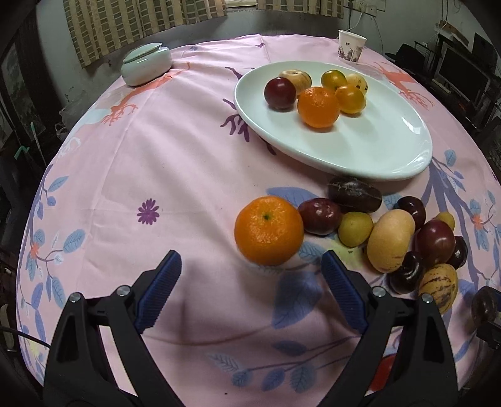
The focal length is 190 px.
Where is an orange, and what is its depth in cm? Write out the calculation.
Location: (268, 226)
Opposite edges: (244, 256), (293, 206)
Span in the image = sqrt((293 - 244)**2 + (256 - 206)**2) = 70 px
True span ~ 4.4 cm
Depth = focal length * true span / span in the image = 190 * 4.4 / 70 = 11.9 cm
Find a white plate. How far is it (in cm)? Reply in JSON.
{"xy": [387, 143], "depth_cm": 18.0}
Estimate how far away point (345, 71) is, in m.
0.247
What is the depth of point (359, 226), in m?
0.118
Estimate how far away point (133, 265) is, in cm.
13.2
